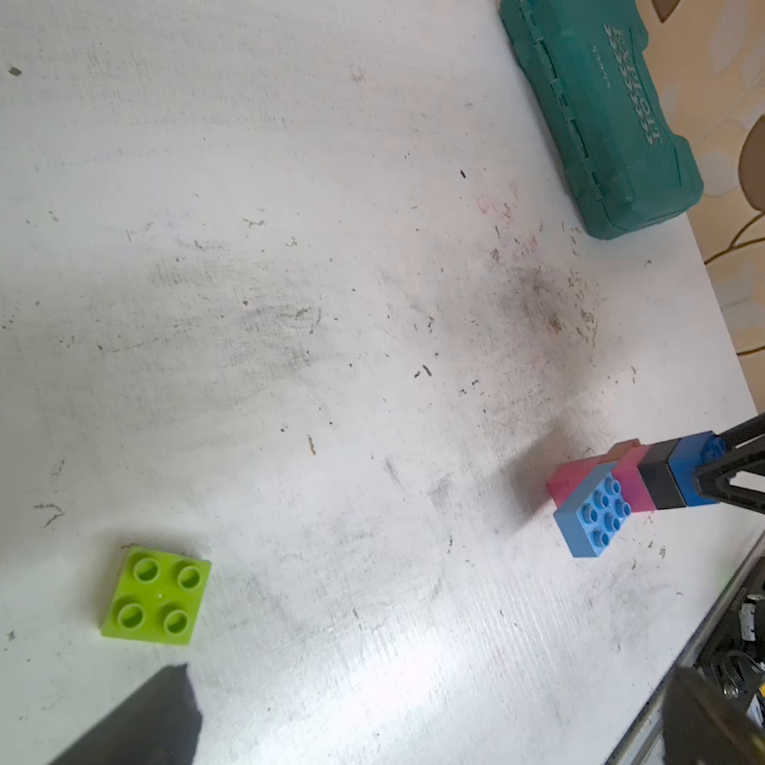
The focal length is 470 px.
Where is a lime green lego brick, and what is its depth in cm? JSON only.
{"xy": [155, 606], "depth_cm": 18.7}
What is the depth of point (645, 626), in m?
0.40
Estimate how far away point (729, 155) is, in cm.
64.8
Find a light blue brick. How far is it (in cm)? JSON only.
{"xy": [594, 514], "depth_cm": 30.5}
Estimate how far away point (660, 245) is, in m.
0.56
